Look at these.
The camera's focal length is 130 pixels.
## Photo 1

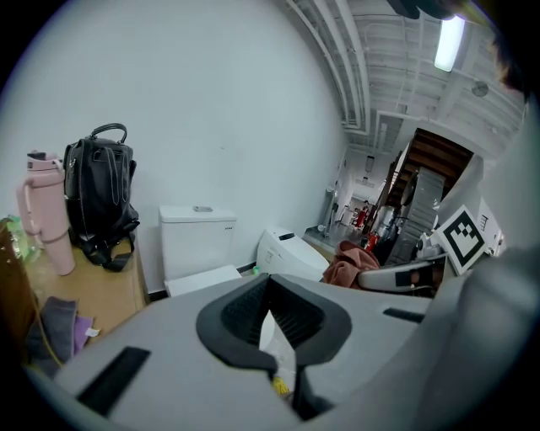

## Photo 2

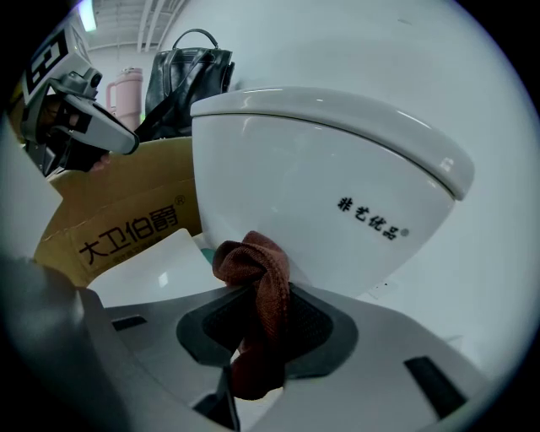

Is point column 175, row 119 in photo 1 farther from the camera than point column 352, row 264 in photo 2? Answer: yes
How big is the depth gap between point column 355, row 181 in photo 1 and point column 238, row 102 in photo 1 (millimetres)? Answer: 3183 mm
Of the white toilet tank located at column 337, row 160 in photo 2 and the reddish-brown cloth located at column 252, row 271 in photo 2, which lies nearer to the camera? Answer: the white toilet tank
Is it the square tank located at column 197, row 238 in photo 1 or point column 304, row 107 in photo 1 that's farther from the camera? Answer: point column 304, row 107 in photo 1
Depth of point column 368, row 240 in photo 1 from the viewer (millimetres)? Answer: 1857 mm
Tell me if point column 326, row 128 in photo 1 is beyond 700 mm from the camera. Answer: yes
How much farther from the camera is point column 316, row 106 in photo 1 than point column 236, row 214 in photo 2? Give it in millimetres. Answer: 1006 mm
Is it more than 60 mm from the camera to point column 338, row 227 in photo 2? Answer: yes
